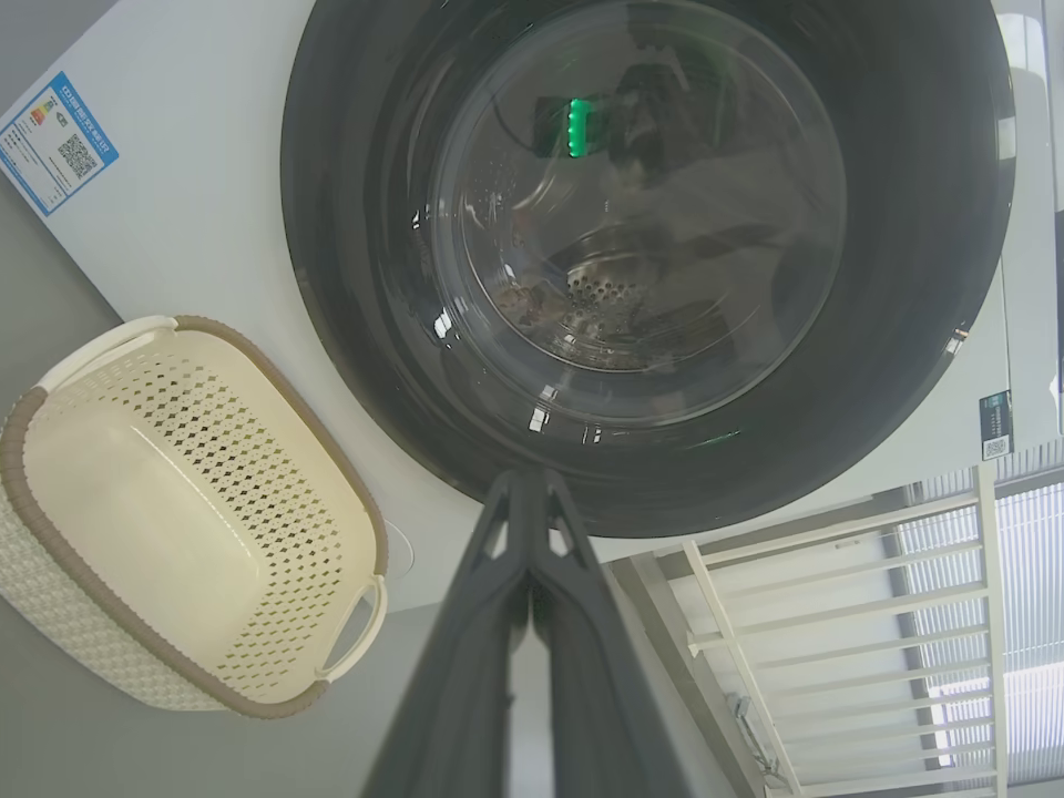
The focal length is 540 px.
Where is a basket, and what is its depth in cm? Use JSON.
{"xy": [167, 519], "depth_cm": 47.3}
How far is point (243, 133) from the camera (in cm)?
37.6
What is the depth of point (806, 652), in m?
1.558
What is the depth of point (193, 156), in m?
0.390
